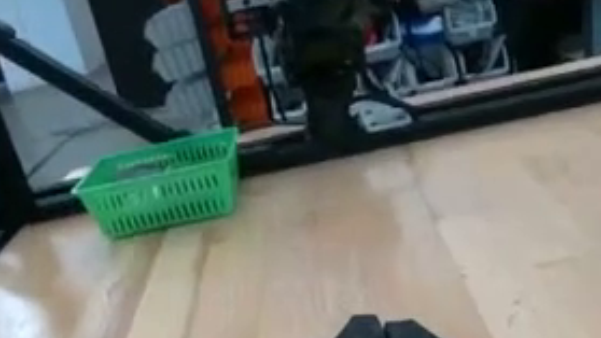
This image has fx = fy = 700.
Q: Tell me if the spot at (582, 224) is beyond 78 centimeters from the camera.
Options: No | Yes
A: No
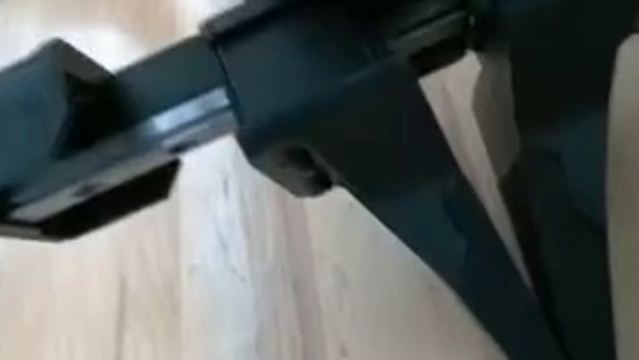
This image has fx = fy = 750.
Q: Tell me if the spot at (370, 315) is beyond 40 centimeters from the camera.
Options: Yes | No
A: No
